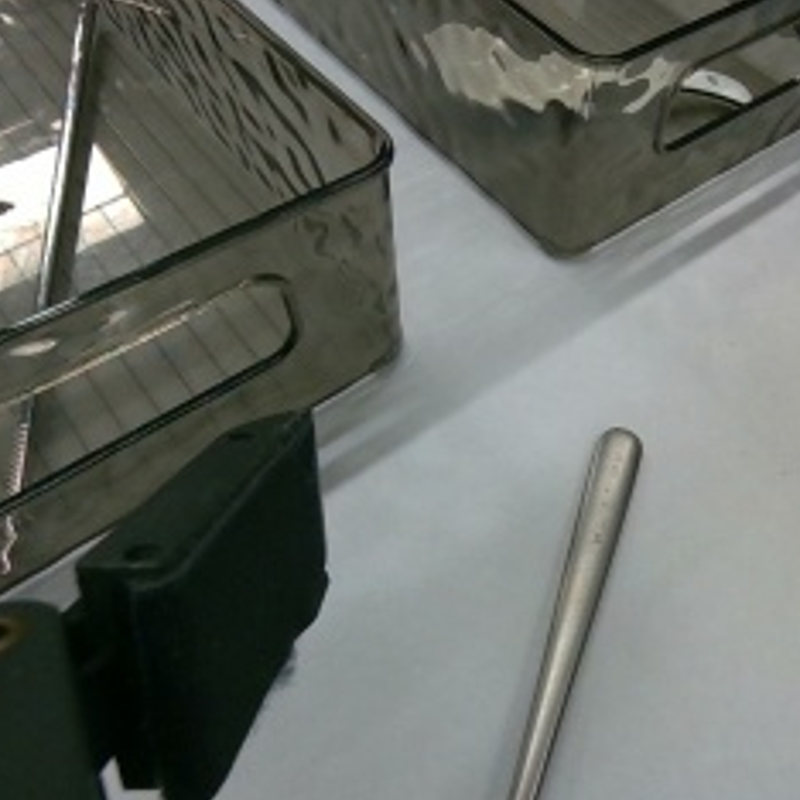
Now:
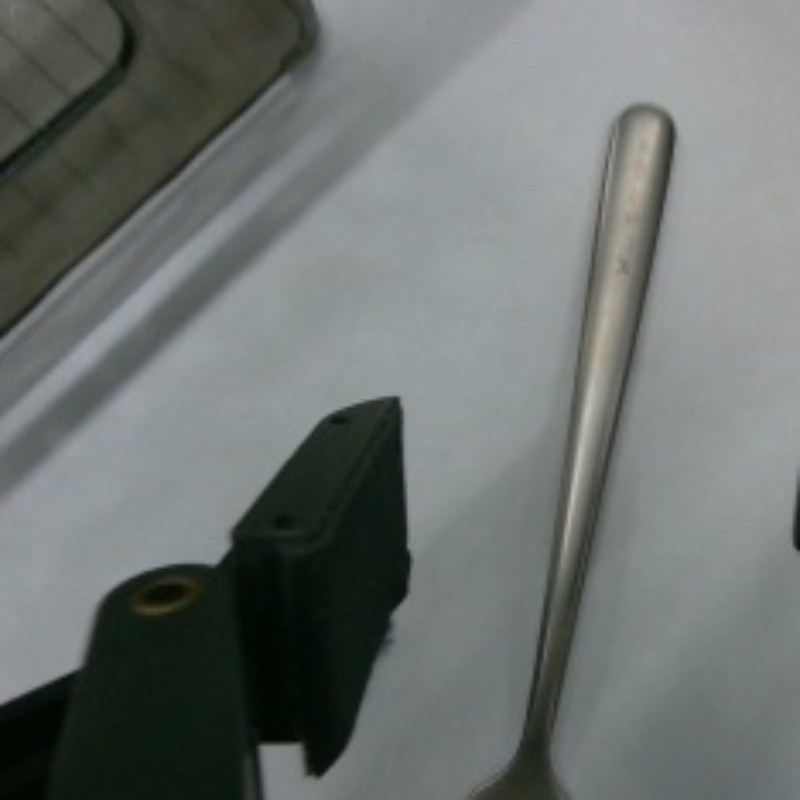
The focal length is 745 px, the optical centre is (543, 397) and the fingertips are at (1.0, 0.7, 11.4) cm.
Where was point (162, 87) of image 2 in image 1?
[290, 373]
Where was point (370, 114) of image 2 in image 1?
[426, 407]
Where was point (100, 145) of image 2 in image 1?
[235, 406]
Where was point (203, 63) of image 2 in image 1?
[319, 360]
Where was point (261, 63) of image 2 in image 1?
[357, 364]
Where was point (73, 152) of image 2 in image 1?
[217, 409]
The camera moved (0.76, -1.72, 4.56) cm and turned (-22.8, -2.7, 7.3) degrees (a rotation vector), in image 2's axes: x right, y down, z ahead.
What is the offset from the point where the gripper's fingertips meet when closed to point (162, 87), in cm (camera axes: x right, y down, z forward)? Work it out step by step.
In image 1: (290, 373)
Lens distortion: small
Corrected for the turn = (290, 373) rotated by (22.8, 2.7, -7.3) degrees = (287, 94)
Parallax in x = 287 - 162 = 125 px
Pixels from centre = 287 - 543 = -256 px
Depth = (focal length · move right - pixels from centre · move ahead) / parallax = (745 · 0.76 - (-256) · 4.56) / 125 = (566.2 - (-1167.36)) / 125 = 1733.56 / 125 = 13.9 cm
Right of the camera = (x - centre x) · depth / focal length = (162 - 543) · 13.9 / 745 = -7.1 cm
Down from the camera = (y - centre y) · depth / focal length = (87 - 397) · 13.9 / 745 = -5.8 cm
Offset = (right, down, depth) - fingertips = (-7.1, -5.8, 13.9) - (1.0, 0.7, 11.4) = (-8.1, -6.5, 2.5) cm
Between the fingers? no
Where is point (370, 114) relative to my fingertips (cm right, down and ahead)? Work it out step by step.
In image 1: (426, 407)
Lens distortion: small
Corrected for the turn = (426, 407) rotated by (22.8, 2.7, -7.3) degrees = (437, 112)
Parallax in x = 437 - 370 = 67 px
Pixels from centre = 437 - 543 = -106 px
Depth = (focal length · move right - pixels from centre · move ahead) / parallax = (745 · 0.76 - (-106) · 4.56) / 67 = (566.2 - (-483.36)) / 67 = 1049.56 / 67 = 15.7 cm
Right of the camera = (x - centre x) · depth / focal length = (370 - 543) · 15.7 / 745 = -3.6 cm
Down from the camera = (y - centre y) · depth / focal length = (114 - 397) · 15.7 / 745 = -6.0 cm
Offset = (right, down, depth) - fingertips = (-3.6, -6.0, 15.7) - (1.0, 0.7, 11.4) = (-4.6, -6.7, 4.3) cm
Between the fingers? no
